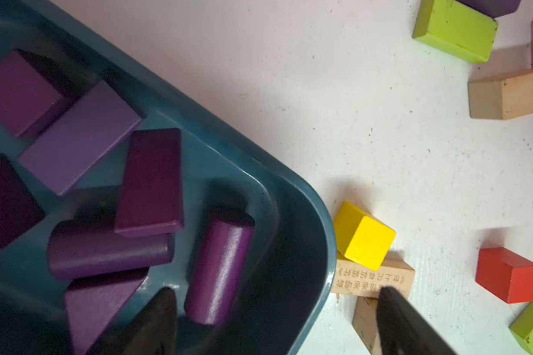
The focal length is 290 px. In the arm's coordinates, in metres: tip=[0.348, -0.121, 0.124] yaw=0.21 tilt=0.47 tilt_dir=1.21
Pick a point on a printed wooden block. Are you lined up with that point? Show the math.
Printed wooden block: at (371, 278)
Spot straight below the gripper: (238, 212)
Error right in the image ≈ 0.098 m
Error up in the image ≈ -0.057 m
Image right, in the arm's axes = (cos(yaw), sin(yaw)) = (cos(0.21), sin(0.21)) = (0.978, 0.208)
Image up, in the arm's axes = (-sin(yaw), cos(yaw)) = (-0.208, 0.978)
Move = error right × image right + error up × image up = 0.098 × (0.978, 0.208) + (-0.057) × (-0.208, 0.978) = (0.108, -0.035) m
New position = tip + move = (0.348, -0.121) + (0.108, -0.035) = (0.456, -0.156) m
Distance to move = √(0.108² + (-0.035)²) = 0.114 m
Lined up (within 0.02 m)? 0.114 ≥ 0.02, so no
